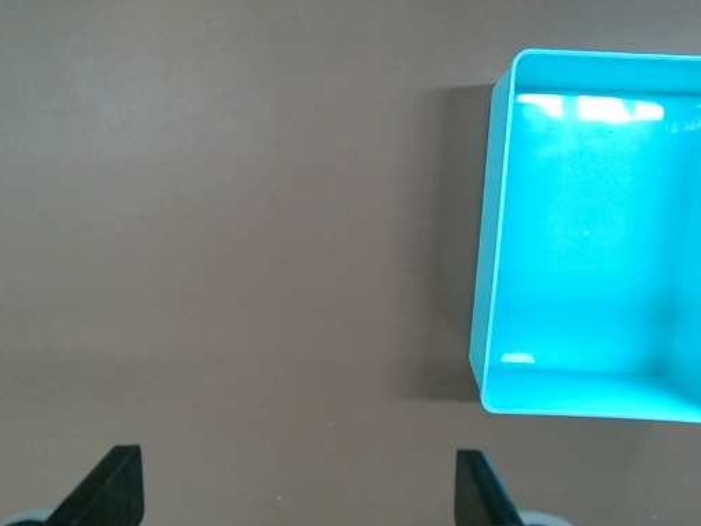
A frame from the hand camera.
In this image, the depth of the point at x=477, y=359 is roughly 21 inches.
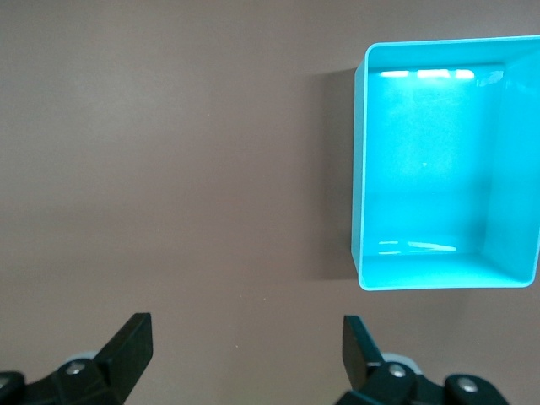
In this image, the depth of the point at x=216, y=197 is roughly 21 inches.
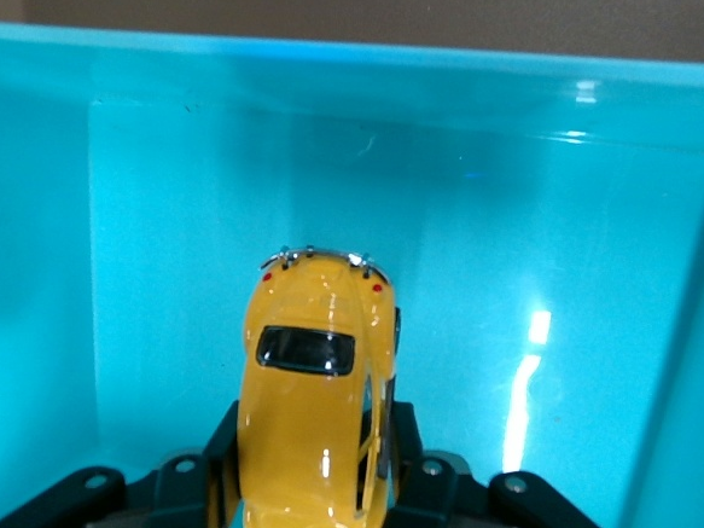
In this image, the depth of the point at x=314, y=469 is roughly 5 inches.
